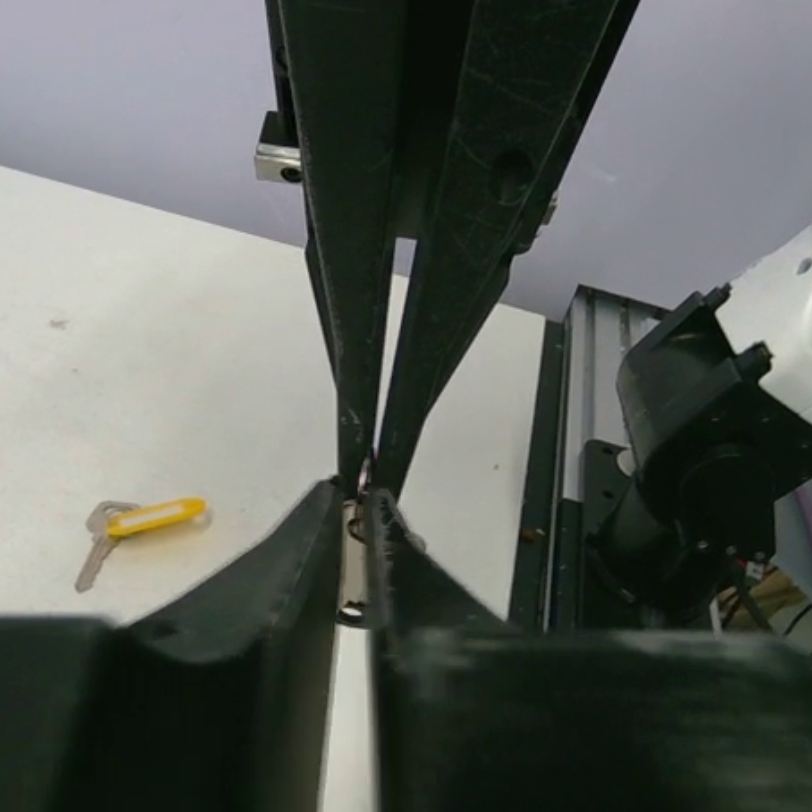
1. If the hand keeps moving straight where it points, how far until the fingertips are level with the small metal key, in centimetres? Digits only.
9.9
2. Estimate how far the small metal key sits to the left or right of the gripper tips. Answer in centimetres. Digits only. Use signs: + is right.
-13.4
